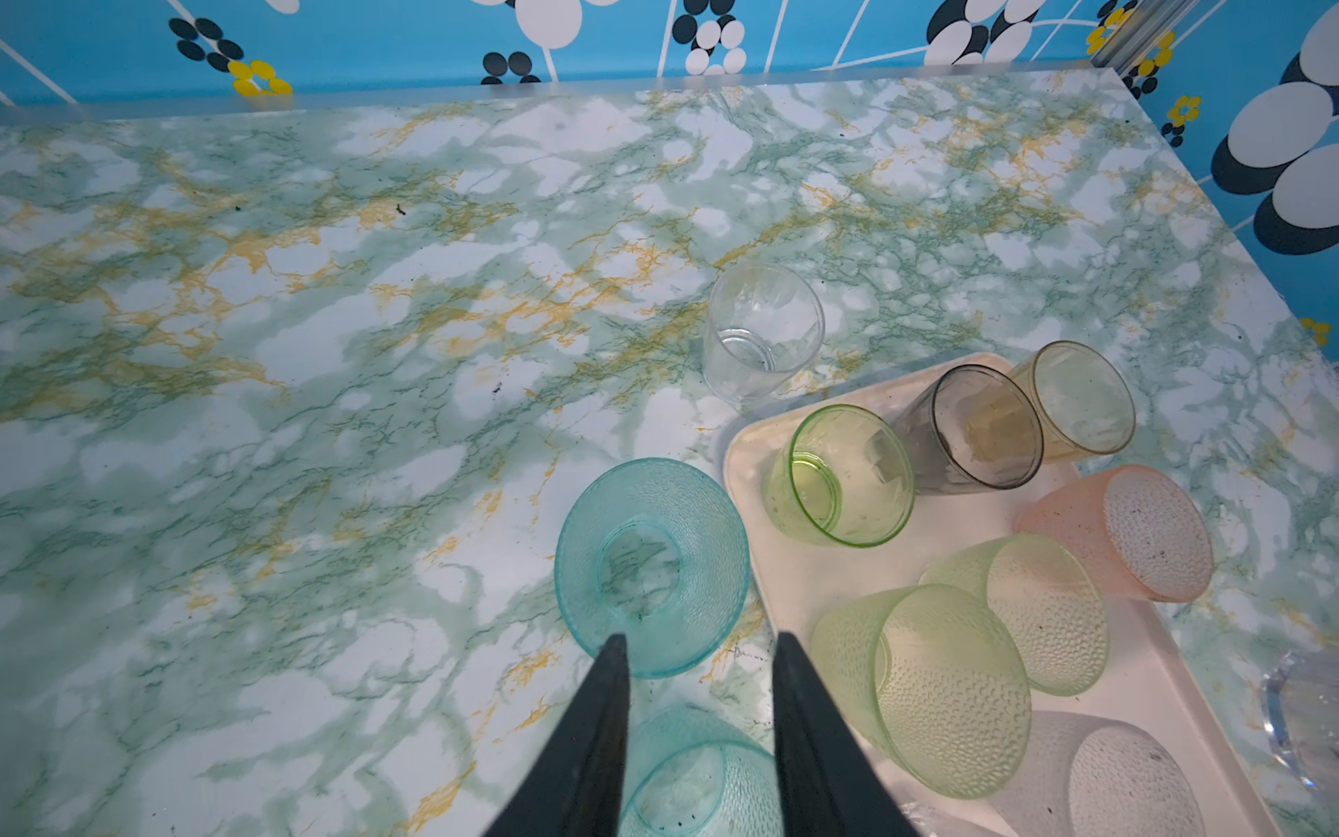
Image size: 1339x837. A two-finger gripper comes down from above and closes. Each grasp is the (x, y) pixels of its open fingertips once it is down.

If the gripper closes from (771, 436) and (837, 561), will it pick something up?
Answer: Yes

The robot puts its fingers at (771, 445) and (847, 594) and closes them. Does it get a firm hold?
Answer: No

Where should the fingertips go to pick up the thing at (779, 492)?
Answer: [[783, 431], [833, 565]]

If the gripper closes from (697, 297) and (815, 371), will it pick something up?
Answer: Yes

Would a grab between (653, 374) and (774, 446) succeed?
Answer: No

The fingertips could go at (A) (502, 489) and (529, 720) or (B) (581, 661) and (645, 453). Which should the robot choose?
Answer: B

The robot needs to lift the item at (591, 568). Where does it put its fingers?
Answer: [[544, 561], [728, 641]]

